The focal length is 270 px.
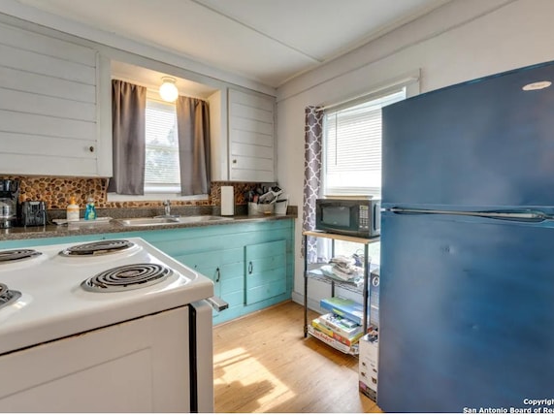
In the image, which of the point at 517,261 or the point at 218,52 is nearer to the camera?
the point at 517,261

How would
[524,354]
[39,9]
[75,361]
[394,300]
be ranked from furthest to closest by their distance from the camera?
[39,9], [394,300], [524,354], [75,361]

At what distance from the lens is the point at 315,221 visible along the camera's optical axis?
232 centimetres

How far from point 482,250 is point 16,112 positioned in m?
2.70

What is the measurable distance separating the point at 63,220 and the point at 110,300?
193 cm

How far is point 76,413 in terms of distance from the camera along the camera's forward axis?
517mm

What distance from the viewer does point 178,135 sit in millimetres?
2742

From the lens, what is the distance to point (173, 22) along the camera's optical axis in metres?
1.91

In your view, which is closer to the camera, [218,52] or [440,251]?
[440,251]

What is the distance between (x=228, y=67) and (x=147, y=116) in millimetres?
923

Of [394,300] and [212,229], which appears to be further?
[212,229]

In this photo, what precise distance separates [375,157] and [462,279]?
52.2 inches

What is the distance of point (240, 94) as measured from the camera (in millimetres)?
2805

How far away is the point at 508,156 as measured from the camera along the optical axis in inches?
38.1

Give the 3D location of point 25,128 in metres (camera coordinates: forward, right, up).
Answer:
(1.75, -1.68, 0.53)

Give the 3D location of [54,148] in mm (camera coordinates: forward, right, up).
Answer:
(1850, -1571, 415)

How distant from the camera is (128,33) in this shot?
6.67ft

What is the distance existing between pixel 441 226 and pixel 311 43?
1836mm

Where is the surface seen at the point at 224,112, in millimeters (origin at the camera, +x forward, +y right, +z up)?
(2723, -541, 968)

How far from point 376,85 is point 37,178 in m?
2.73

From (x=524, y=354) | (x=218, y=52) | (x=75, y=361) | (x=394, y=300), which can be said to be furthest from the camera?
(x=218, y=52)

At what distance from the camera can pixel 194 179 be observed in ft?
9.24

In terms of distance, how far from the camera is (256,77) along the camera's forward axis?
2.83 m
